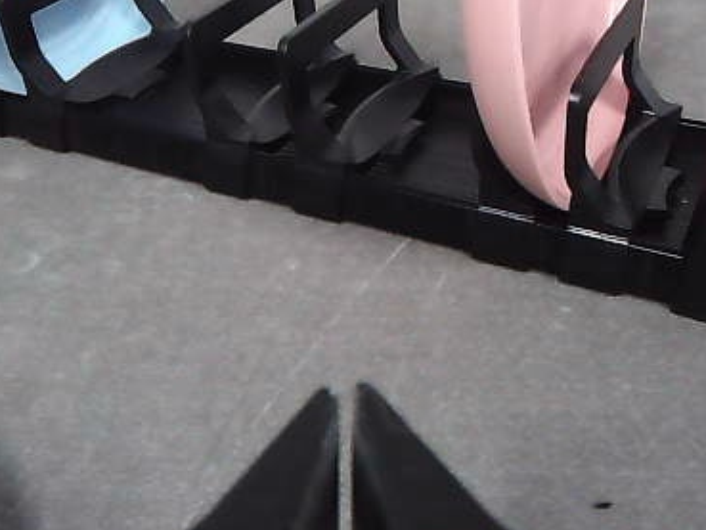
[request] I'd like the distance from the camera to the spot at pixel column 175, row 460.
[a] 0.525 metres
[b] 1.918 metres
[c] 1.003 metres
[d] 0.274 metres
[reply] d
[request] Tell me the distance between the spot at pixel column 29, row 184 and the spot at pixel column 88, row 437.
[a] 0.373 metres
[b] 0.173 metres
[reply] b
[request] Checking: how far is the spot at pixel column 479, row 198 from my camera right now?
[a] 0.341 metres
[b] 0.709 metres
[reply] a
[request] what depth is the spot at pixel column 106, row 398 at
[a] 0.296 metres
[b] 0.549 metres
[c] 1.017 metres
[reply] a
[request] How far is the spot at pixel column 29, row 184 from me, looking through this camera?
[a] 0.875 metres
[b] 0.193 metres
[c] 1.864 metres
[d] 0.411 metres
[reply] d
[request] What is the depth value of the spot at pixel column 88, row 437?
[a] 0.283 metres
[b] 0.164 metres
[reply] a
